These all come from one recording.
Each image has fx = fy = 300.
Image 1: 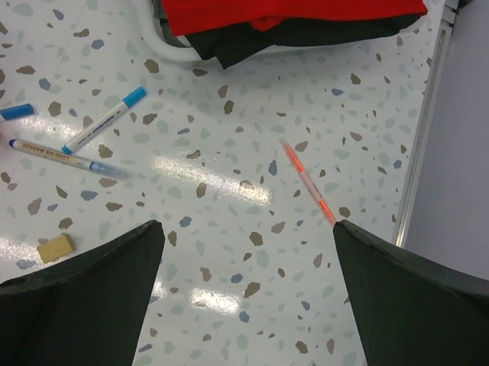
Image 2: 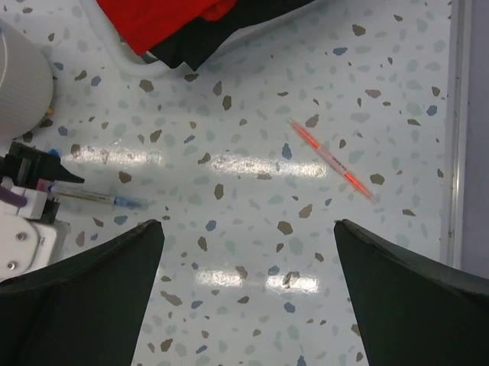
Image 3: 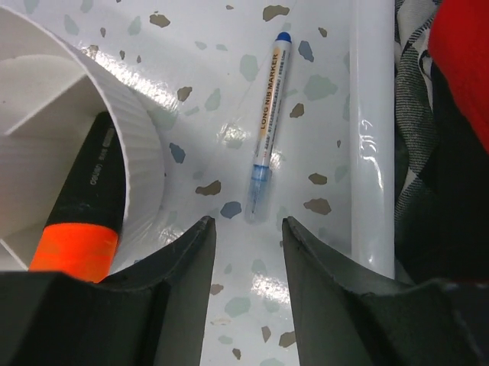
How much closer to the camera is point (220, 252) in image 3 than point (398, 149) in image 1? 23.7 centimeters
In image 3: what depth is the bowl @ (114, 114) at 12.1 centimeters
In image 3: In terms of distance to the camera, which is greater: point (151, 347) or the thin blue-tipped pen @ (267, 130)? the thin blue-tipped pen @ (267, 130)
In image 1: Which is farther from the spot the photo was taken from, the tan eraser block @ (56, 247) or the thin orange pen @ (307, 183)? the thin orange pen
